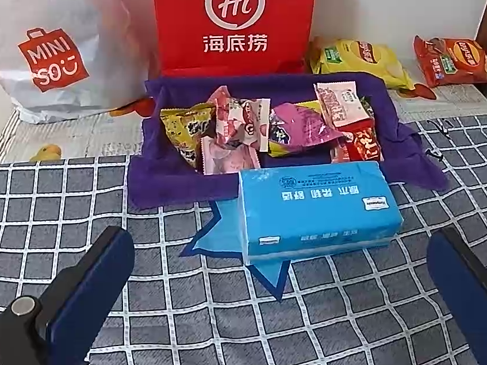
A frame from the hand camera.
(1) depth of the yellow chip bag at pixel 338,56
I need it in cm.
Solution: Approx. 59.5 centimetres.
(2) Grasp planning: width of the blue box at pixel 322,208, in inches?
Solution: Approx. 3.6 inches.
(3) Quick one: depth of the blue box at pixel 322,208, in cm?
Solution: Approx. 32.9 centimetres.
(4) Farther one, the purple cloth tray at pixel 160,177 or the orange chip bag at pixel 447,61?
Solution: The orange chip bag.
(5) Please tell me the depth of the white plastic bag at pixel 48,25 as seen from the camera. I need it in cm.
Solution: Approx. 37.3 centimetres.
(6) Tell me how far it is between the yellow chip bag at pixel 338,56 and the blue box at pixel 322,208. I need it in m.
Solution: Approx. 0.339 metres.
